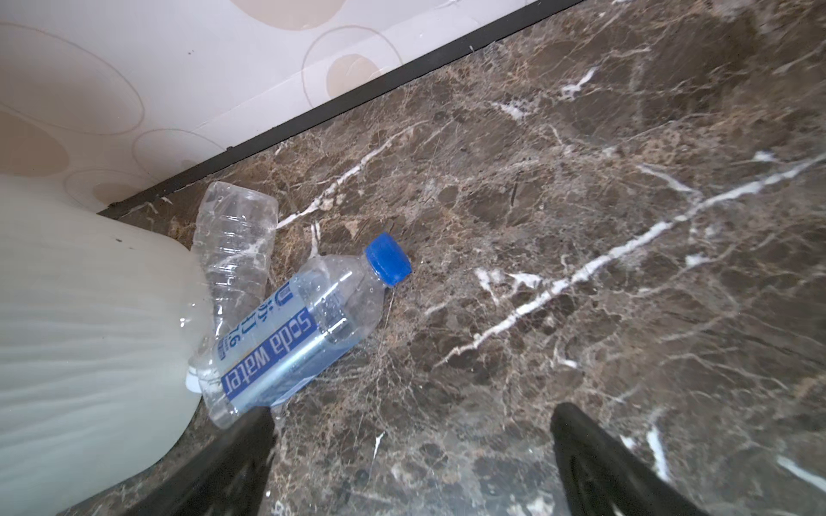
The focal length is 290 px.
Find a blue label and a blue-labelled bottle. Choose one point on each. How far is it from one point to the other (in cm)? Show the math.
Blue label: pixel (294, 332), depth ≈ 18.1 cm
Blue-labelled bottle: pixel (319, 314), depth ≈ 17.8 cm
Gap in the image plane ≈ 2.0 cm
Depth gap = 18.1 - 17.8 = 0.3 cm
Total distance = √(gap in the image plane² + depth gap²) = √(2.0² + 0.3²) = 2.0 cm
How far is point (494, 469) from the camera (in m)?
0.186
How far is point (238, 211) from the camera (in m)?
0.221
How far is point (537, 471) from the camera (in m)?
0.179
